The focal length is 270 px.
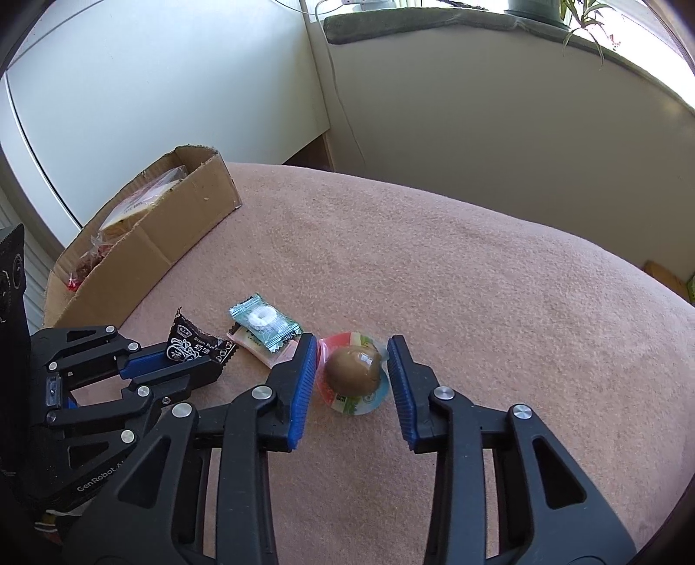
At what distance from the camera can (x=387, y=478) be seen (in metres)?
0.099

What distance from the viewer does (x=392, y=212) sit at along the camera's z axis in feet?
0.679

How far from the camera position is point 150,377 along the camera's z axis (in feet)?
0.335

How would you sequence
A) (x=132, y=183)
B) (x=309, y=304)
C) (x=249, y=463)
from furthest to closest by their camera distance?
(x=132, y=183) > (x=309, y=304) > (x=249, y=463)

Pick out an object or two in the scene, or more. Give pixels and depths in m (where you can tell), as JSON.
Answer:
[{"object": "white ring candy", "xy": [265, 321]}, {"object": "pale pink sachet", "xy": [269, 357], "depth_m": 0.144}]

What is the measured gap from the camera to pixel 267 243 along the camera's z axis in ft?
0.691

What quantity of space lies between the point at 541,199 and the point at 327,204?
52.6cm

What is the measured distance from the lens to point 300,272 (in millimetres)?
186

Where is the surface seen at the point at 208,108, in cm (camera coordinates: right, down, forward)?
(-25.3, -29.8, 36.4)

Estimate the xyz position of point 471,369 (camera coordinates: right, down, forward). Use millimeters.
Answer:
(64, 50, 124)

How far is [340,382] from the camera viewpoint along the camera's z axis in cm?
11.3

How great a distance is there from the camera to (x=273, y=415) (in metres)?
0.072

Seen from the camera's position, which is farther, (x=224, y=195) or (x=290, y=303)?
(x=224, y=195)

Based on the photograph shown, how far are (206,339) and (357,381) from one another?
0.283 ft

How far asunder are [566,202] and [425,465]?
617mm

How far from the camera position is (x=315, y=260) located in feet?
0.619

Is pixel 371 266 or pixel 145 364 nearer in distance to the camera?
pixel 145 364

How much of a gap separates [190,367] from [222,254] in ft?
0.392
